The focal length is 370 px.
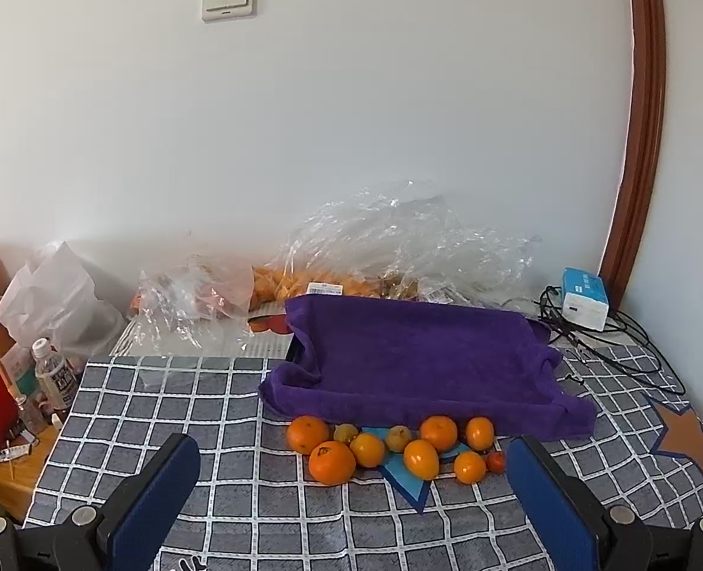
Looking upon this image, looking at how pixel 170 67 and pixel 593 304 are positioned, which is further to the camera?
pixel 593 304

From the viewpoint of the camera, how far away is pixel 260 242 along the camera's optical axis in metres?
0.64

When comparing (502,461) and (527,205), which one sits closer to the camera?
(502,461)

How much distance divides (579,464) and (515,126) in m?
0.55

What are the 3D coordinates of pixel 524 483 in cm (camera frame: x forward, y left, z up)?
(8.6, -5.1, -5.6)

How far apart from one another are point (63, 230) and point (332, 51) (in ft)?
2.01

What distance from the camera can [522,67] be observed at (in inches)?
20.69

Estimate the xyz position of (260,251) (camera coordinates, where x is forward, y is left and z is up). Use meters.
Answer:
(0.641, 0.161, 0.063)

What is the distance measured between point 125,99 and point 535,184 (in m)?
0.76

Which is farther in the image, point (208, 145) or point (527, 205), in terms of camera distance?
point (527, 205)

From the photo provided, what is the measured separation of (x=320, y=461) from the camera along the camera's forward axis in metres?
0.29

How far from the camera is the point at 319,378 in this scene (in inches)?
16.48

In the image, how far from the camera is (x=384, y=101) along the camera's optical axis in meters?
0.55

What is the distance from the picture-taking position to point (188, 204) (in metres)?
0.59

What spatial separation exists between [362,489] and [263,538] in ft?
0.34

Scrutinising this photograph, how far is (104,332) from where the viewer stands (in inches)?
22.16

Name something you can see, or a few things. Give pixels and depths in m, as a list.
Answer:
- checked cloth [301,562]: 0.225 m

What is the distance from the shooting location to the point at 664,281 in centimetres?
54.1
